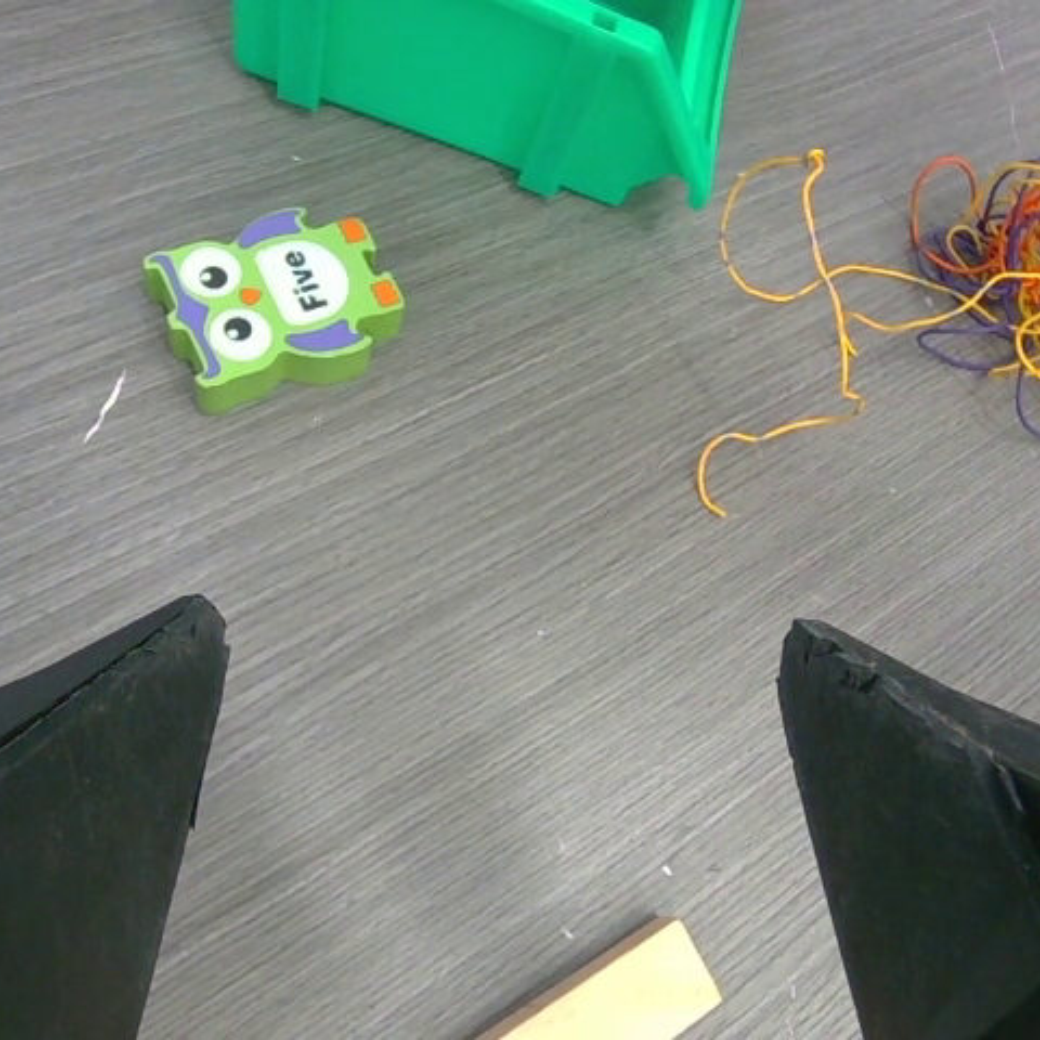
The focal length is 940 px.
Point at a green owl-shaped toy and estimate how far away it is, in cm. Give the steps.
Position in the image: (280, 304)
Edges: (171, 343), (378, 273)
Span in pixels = √((378 − 171)² + (343 − 273)²) = 219 px
Physical span ≈ 6.7 cm
Distance from the camera = focal length × physical span ÷ span in pixels = 940 × 6.7 ÷ 219 = 28.8 cm
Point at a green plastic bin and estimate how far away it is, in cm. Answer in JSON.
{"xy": [568, 87], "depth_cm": 29.6}
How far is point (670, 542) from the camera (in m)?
0.309
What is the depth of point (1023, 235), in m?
0.359
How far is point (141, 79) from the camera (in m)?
0.322
